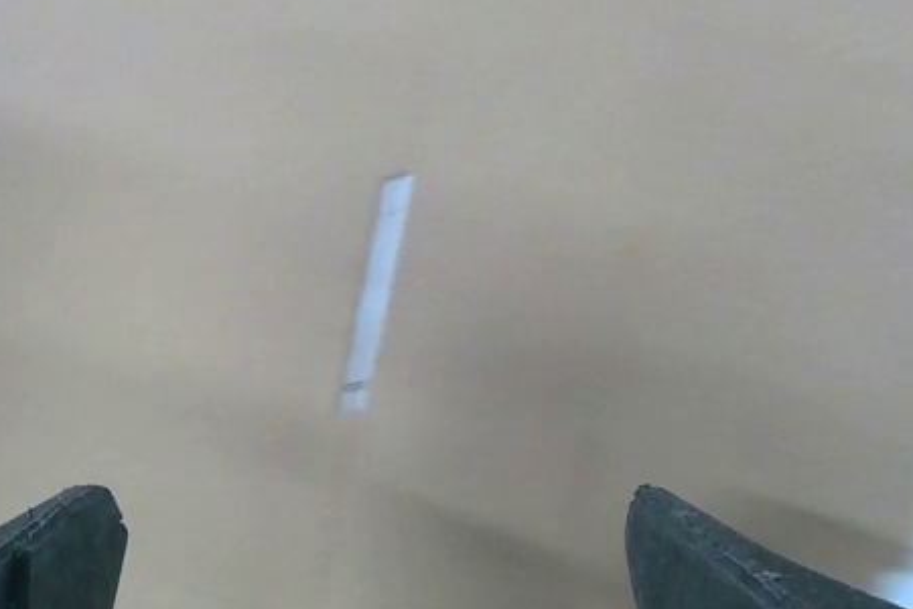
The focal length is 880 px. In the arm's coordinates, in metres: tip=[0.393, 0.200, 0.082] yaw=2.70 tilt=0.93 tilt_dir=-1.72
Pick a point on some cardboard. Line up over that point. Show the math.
Cardboard: at (207, 206)
Going straight down, the gripper lands at: (482, 471)
Gap right in the image: about -0.074 m
Gap up in the image: about 0.070 m
Image right, in the arm's axes = (cos(yaw), sin(yaw)) = (cos(2.70), sin(2.70)) = (-0.904, 0.427)
Image up, in the arm's axes = (-sin(yaw), cos(yaw)) = (-0.427, -0.904)
Move = gap right * image right + gap up * image up = -0.074 * (-0.904, 0.427) + 0.070 * (-0.427, -0.904) = (0.037, -0.095) m
Target = tip + move = (0.393, 0.200) + (0.037, -0.095) = (0.430, 0.105) m
Distance to move = sqrt(0.037^2 + (-0.095)^2) = 0.102 m
Lined up before the move (within 0.02 m)? 0.102 >= 0.02, so no
